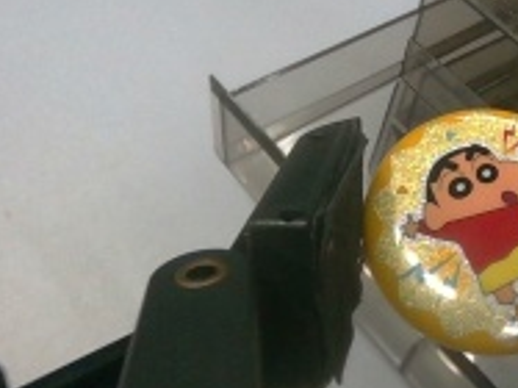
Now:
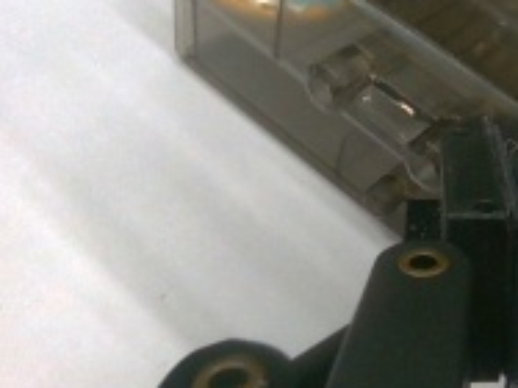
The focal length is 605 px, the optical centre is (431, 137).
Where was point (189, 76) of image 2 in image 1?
hidden
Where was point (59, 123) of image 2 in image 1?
hidden
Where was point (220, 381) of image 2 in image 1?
on the gripper
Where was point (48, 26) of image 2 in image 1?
hidden
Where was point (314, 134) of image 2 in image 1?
hidden
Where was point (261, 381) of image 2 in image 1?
on the gripper
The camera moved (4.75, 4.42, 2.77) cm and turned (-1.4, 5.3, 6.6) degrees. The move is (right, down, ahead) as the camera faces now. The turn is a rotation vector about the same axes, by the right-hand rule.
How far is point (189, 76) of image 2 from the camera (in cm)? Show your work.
Same point in image 1: hidden, so can't triangulate
Depth by eye ~ 22.4 cm
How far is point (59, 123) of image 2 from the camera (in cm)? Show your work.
Same point in image 1: hidden, so can't triangulate
Depth by eye ~ 19.6 cm
